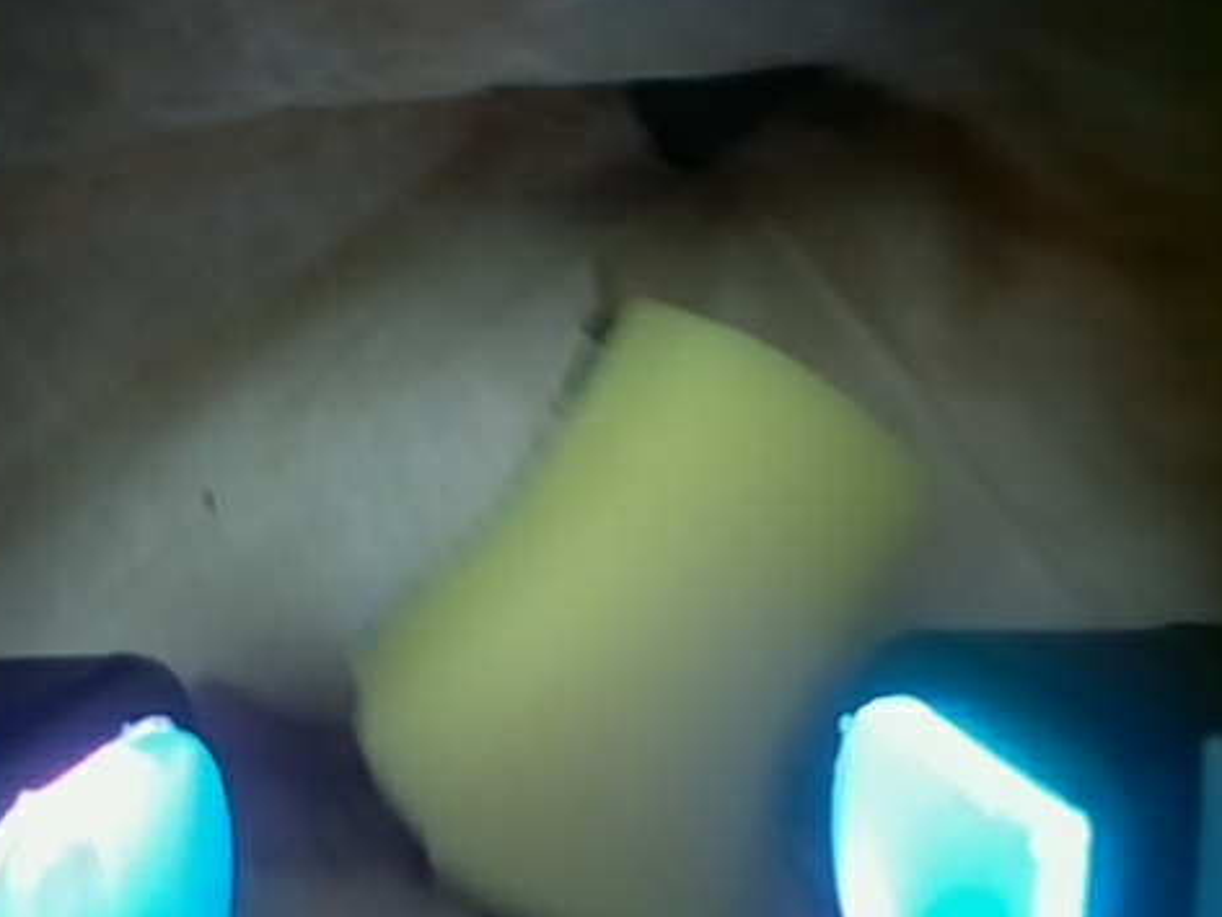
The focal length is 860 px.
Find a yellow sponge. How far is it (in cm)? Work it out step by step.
Pixel: (581, 705)
Opposite edges: (496, 908), (751, 341)
Size in the image = √((751 - 496)² + (908 - 341)²) = 622 px
Real size ≈ 5.5 cm
Depth = focal length · real size / size in the image = 860 · 5.5 / 622 = 7.6 cm
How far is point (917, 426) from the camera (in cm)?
11.0
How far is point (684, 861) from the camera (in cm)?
7.6
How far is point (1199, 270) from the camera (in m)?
0.100
